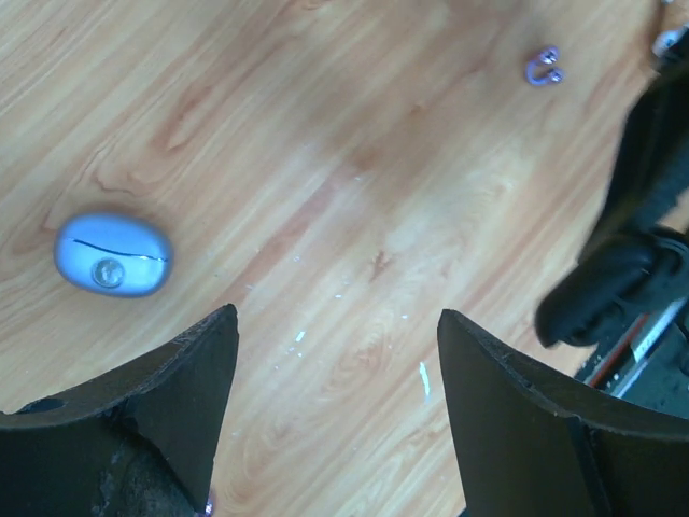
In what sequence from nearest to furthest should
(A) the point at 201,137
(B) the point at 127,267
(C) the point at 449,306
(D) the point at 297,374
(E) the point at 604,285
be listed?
(E) the point at 604,285 < (B) the point at 127,267 < (A) the point at 201,137 < (D) the point at 297,374 < (C) the point at 449,306

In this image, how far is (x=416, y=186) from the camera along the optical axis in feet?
1.099

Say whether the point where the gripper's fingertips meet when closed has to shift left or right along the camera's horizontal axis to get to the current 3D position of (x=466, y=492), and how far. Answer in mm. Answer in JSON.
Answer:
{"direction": "right", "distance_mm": 33}

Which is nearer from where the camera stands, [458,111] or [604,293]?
[604,293]

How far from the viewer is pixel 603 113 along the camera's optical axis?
1.230 ft

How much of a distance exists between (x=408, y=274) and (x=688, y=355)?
0.985 feet

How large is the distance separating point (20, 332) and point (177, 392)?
24.2 centimetres

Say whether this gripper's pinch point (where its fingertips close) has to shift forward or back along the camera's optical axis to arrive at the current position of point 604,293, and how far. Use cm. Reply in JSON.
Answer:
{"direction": "forward", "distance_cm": 3.2}

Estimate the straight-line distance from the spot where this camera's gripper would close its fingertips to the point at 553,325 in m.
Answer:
0.102

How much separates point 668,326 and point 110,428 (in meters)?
0.495

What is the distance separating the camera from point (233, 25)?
11.24 inches

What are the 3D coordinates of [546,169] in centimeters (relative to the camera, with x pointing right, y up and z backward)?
(15.8, 7.0, -36.6)

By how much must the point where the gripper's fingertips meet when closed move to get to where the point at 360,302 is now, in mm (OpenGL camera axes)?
(13, -12, -185)

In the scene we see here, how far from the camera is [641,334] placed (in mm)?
427

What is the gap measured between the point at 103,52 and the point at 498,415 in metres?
0.286

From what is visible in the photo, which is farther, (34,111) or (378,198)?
(378,198)

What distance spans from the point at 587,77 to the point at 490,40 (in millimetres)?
91

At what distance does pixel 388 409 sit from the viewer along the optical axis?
352mm

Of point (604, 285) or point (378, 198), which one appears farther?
point (378, 198)

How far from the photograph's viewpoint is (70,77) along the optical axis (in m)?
0.264

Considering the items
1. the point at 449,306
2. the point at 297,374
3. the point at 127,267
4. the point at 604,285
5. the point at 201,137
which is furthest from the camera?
the point at 449,306

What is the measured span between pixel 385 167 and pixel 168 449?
0.267 meters

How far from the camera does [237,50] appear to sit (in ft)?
0.946

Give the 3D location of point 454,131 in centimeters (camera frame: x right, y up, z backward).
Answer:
(8.0, 9.2, -33.9)

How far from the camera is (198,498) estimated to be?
0.352ft

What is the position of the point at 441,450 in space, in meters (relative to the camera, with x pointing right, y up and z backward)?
(0.078, -0.154, -0.371)

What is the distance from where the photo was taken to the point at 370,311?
0.337m
